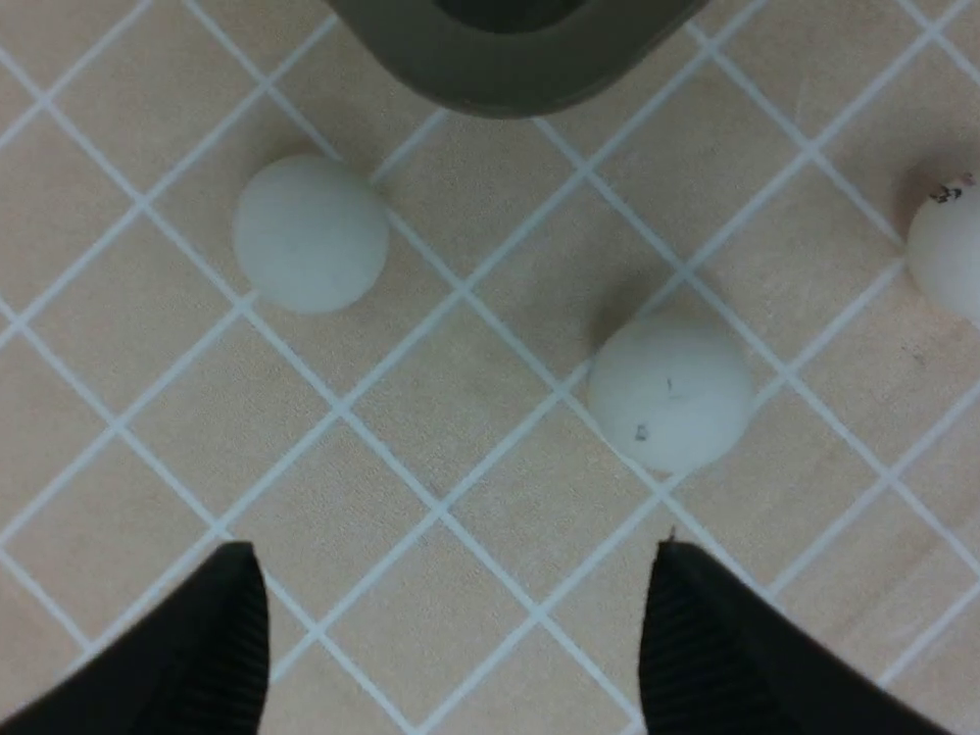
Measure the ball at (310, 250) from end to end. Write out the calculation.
Real size ≈ 4.0 cm
Opposite edges: (310, 155), (310, 312)
Size in the image = 312 − 155 = 157 px
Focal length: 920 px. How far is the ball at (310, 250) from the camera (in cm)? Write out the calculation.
Distance = focal length × real size ÷ size in the image = 920 × 4.0 ÷ 157 = 23.4 cm
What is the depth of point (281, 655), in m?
0.260
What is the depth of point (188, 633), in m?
0.092
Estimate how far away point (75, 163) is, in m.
0.264
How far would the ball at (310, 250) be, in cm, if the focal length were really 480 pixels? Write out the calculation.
Distance = focal length × real size ÷ size in the image = 480 × 4.0 ÷ 157 = 12.2 cm
